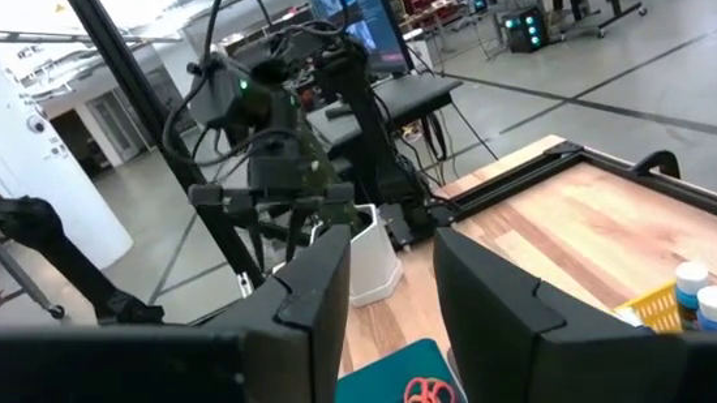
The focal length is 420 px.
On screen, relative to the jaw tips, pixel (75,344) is lower.
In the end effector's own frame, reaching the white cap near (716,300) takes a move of 32.9 cm to the right, 19.6 cm down and 23.1 cm forward.
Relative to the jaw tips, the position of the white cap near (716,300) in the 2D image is lower.
